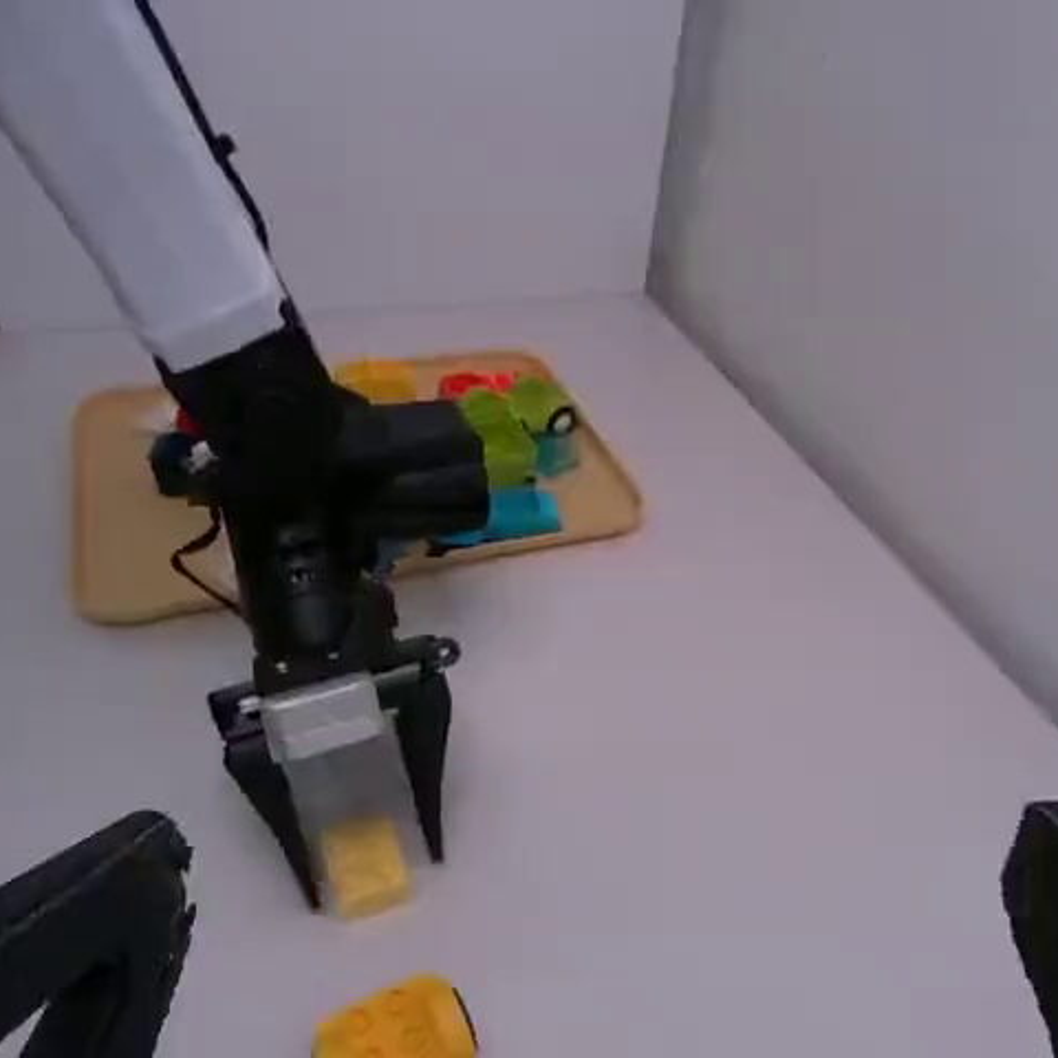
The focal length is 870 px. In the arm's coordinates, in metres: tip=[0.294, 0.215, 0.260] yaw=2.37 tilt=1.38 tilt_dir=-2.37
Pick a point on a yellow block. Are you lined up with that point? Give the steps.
Yellow block: pixel (364, 865)
Spot straight below the gripper: below the picture
Gap right in the picture ≈ -0.074 m
Gap up in the picture ≈ 0.169 m
Picture right, in the arm's axes = (cos(yaw), sin(yaw)) = (cos(2.37), sin(2.37)) = (-0.717, 0.697)
Picture up, in the arm's axes = (-sin(yaw), cos(yaw)) = (-0.697, -0.717)
Move = gap right * picture right + gap up * picture up = -0.074 * (-0.717, 0.697) + 0.169 * (-0.697, -0.717) = (-0.065, -0.173) m
Goal = tip + move = (0.294, 0.215) + (-0.065, -0.173) = (0.229, 0.042) m
Distance to move = sqrt((-0.065)^2 + (-0.173)^2) = 0.185 m
Lined up (within 0.02 m)? 0.185 >= 0.02, so no
